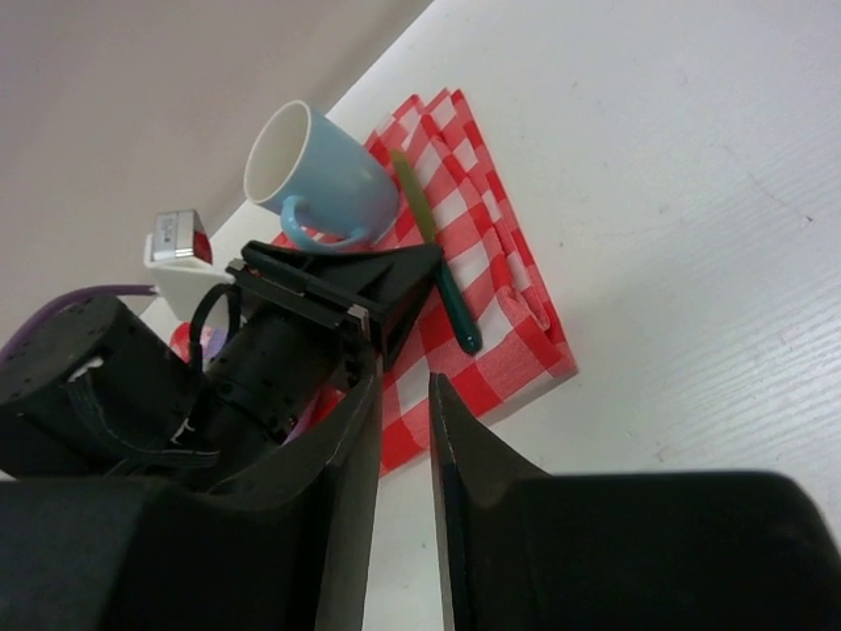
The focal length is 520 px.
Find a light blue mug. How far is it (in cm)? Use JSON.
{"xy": [310, 174], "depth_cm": 35.5}
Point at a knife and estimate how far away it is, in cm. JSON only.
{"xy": [465, 329], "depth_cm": 30.8}
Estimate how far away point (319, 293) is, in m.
0.28
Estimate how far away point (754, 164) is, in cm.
25.7
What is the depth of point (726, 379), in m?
0.24
